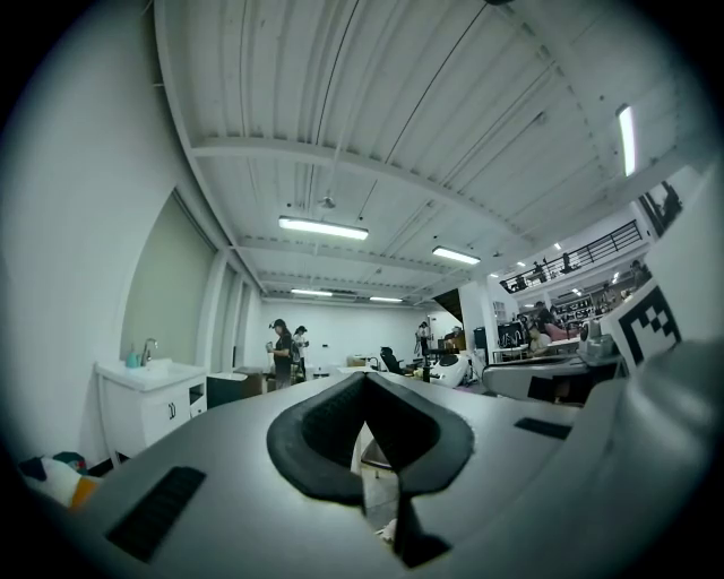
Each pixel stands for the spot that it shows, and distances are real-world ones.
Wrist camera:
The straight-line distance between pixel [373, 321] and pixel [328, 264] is 2.24 m.
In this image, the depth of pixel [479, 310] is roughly 4.27 m.
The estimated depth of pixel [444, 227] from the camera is 2.57 m.
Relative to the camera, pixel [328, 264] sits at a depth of 3.72 m.
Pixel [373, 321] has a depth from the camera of 4.93 m.
